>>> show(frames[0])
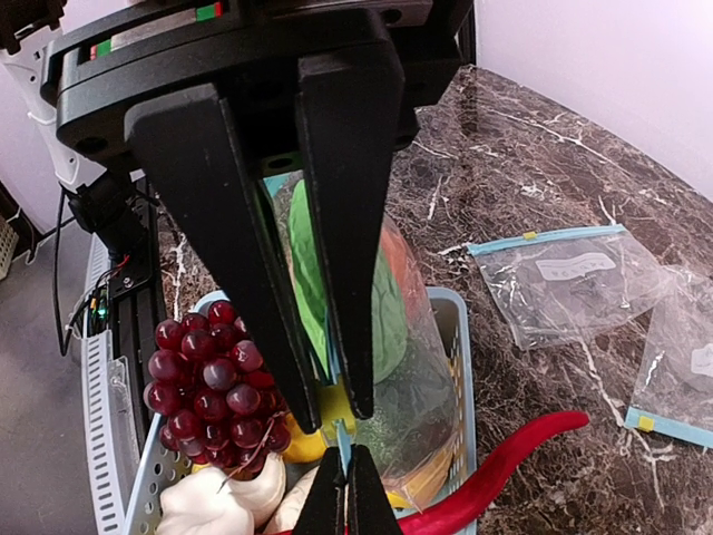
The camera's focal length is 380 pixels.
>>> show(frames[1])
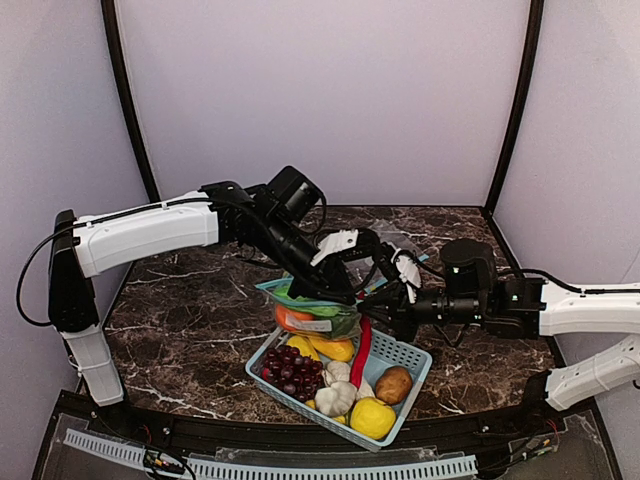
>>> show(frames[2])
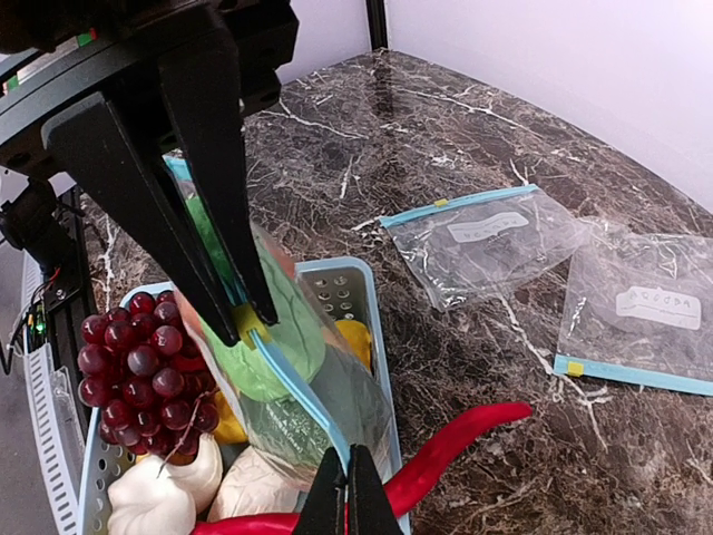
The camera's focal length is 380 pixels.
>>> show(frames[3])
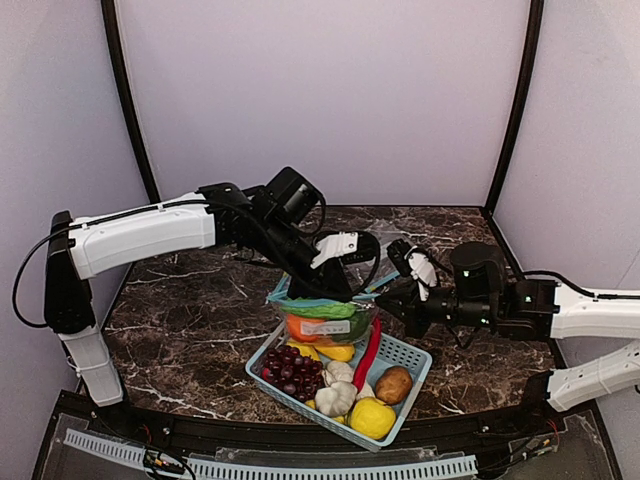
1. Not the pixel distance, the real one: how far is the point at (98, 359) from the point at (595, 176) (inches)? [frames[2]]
22.1 inches
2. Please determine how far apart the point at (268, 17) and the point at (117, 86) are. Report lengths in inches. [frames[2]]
2.0 inches
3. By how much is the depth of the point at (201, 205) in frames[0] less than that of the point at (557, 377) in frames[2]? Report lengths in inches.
8.3 inches
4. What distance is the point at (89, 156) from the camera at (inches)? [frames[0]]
2.9 inches
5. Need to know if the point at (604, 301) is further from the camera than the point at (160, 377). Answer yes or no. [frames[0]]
Yes
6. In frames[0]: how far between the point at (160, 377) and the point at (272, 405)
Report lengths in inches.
2.9 inches
